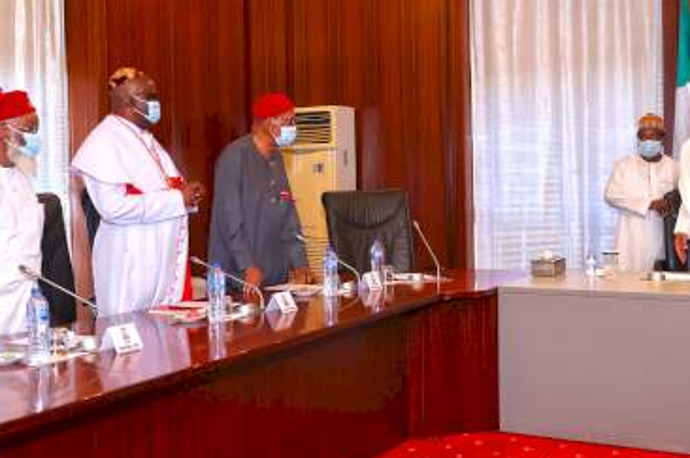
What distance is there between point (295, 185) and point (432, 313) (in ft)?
9.17

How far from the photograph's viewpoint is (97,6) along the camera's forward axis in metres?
5.24

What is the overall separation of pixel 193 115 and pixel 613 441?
357 cm

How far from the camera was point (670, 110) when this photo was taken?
5795 mm

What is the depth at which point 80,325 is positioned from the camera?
291 centimetres

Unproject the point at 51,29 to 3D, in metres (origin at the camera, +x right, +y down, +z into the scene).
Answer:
(-1.63, -1.11, 5.18)

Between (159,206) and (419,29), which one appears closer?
(159,206)

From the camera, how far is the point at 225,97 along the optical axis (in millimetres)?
6515

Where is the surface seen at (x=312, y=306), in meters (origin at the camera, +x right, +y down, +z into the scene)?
(-0.12, 0.28, 3.47)

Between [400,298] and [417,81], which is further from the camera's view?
[417,81]

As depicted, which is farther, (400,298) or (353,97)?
(353,97)

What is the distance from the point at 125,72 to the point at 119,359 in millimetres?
1725

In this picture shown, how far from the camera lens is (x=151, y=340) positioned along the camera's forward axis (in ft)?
9.00

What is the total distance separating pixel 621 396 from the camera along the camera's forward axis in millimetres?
3767

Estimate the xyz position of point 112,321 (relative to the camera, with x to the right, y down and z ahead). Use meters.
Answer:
(-0.76, 0.30, 3.05)

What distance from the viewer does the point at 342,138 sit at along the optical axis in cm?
655

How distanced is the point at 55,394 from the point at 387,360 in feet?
6.19

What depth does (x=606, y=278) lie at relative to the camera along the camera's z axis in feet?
13.8

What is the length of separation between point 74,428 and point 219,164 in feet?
6.56

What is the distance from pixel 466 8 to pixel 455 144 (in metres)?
0.93

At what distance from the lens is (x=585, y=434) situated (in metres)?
3.85

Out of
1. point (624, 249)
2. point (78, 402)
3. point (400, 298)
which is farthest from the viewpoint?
point (624, 249)

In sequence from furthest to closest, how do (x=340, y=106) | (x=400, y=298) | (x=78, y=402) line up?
(x=340, y=106) → (x=400, y=298) → (x=78, y=402)
